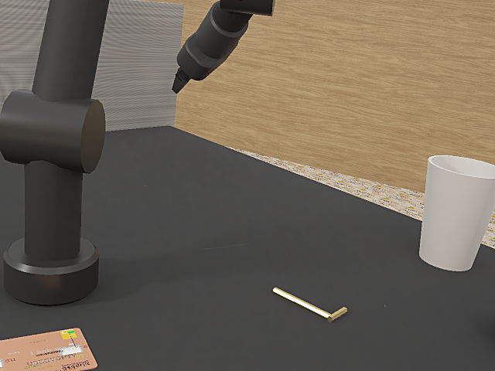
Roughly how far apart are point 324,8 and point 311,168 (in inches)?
41.57

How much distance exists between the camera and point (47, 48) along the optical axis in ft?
1.563

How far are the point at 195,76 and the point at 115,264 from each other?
40.1cm

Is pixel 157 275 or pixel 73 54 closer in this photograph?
pixel 73 54

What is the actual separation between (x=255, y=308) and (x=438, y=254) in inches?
9.43

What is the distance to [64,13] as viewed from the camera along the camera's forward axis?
1.566 feet

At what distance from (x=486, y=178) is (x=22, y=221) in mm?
488

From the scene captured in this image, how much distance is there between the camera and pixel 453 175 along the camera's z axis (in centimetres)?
62.4

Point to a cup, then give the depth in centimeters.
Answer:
[455, 210], 63.5 centimeters

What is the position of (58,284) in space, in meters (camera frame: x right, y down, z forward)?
(-0.153, 0.080, 0.490)

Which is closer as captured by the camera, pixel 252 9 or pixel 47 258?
pixel 47 258

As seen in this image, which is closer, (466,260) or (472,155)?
(466,260)

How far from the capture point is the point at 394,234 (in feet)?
2.445

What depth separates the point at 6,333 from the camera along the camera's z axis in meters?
0.456

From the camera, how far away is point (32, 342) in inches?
17.60

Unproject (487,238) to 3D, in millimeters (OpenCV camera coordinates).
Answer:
(1292, 285, 3267)

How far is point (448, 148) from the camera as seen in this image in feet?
12.439

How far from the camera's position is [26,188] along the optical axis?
487 millimetres
